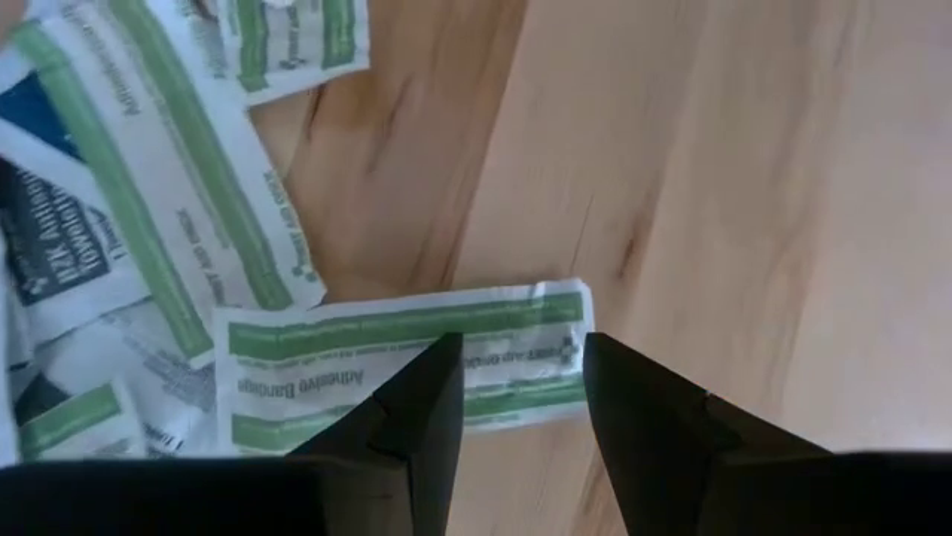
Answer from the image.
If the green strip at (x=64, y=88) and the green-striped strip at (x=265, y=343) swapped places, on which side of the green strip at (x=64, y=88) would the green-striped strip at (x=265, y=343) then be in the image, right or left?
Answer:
left
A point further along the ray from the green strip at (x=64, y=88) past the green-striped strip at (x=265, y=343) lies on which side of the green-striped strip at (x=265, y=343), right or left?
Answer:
right
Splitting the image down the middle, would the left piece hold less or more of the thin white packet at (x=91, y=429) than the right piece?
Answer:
more
